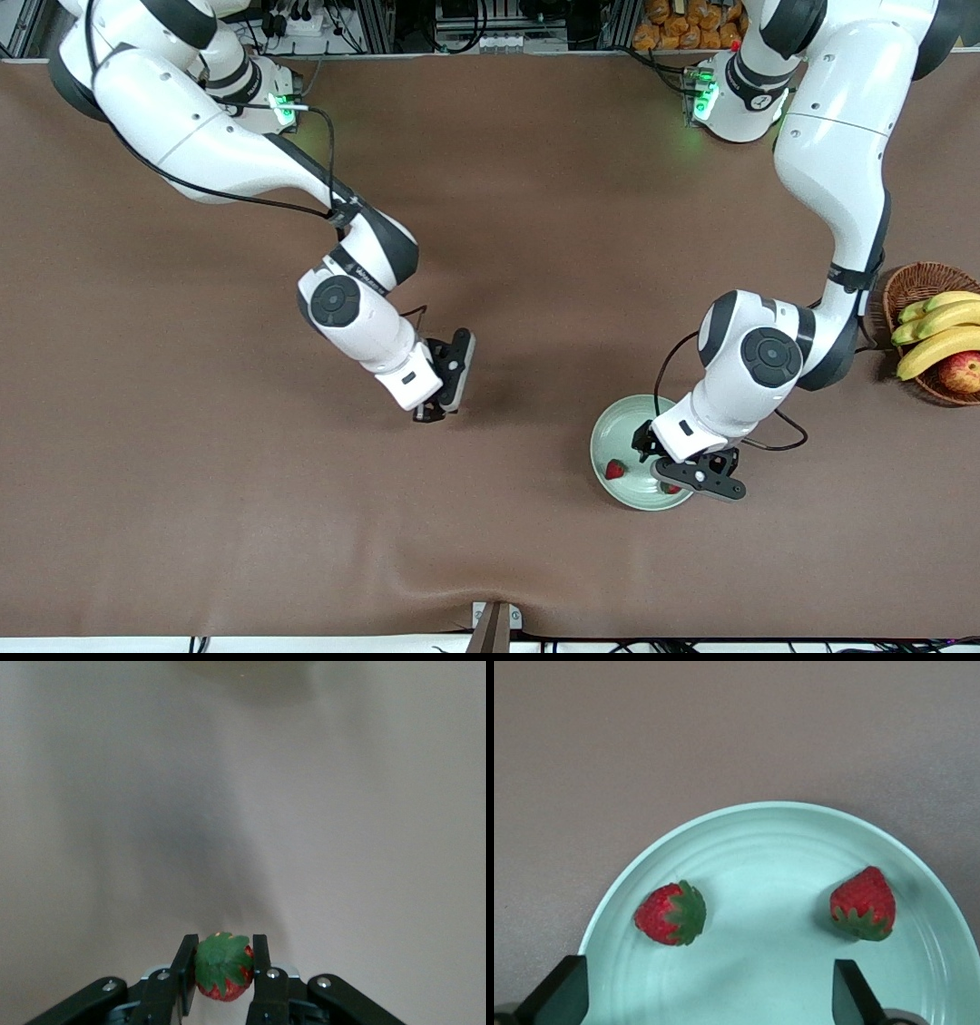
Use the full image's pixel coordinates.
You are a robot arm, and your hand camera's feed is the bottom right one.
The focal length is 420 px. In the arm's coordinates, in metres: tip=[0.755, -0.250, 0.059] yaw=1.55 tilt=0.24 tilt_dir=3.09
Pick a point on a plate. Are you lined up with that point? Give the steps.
Plate: at (766, 812)
Spot straight below the gripper: (717, 958)
Error right in the image: about 0.026 m
Error up in the image: about 0.074 m
Image right, in the arm's axes = (cos(yaw), sin(yaw)) = (cos(1.55), sin(1.55)) = (0.021, 1.000)
Image up, in the arm's axes = (-sin(yaw), cos(yaw)) = (-1.000, 0.021)
Move = error right * image right + error up * image up = 0.026 * (0.021, 1.000) + 0.074 * (-1.000, 0.021) = (-0.073, 0.028) m
Target = tip + move = (0.755, -0.250) + (-0.073, 0.028) = (0.682, -0.222) m
Distance to move = sqrt((-0.073)^2 + 0.028^2) = 0.078 m
Lined up (within 0.02 m)? 0.078 >= 0.02, so no
